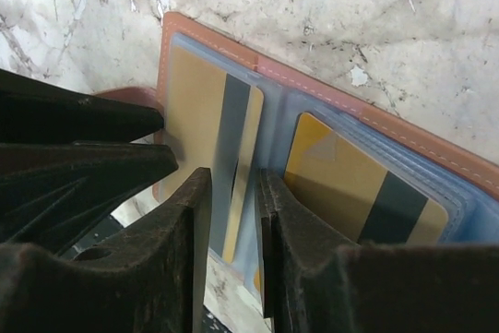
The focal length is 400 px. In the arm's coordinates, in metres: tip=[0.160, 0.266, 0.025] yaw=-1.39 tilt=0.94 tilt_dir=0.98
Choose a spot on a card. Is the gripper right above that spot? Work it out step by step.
Card: pixel (340, 184)
Where the gripper would land: (249, 170)
Gap right in the picture ≈ 0.041 m
Gap up in the picture ≈ 0.007 m, after correcting for the viewing angle (in raw pixels, the point is below the landing spot)
Picture right, in the arm's axes = (cos(yaw), sin(yaw)) = (cos(-1.39), sin(-1.39)) = (0.180, -0.984)
Picture up, in the arm's axes = (-sin(yaw), cos(yaw)) = (0.984, 0.180)
Move = gap right × picture right + gap up × picture up = 0.041 × (0.180, -0.984) + 0.007 × (0.984, 0.180) = (0.014, -0.039) m
Target = tip + move = (0.160, 0.266) + (0.014, -0.039) = (0.174, 0.227) m
Distance to move = √(0.014² + (-0.039)²) = 0.041 m
Lined up (within 0.02 m)? 0.041 ≥ 0.02, so no
